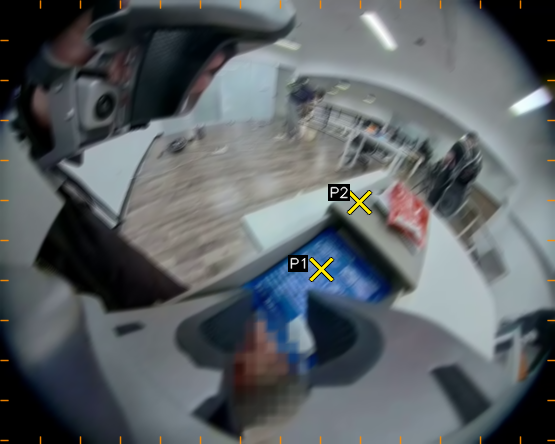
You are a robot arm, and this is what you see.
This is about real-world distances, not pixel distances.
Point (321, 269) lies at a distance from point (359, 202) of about three inches.
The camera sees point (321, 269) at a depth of five inches.
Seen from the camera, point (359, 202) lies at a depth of five inches.
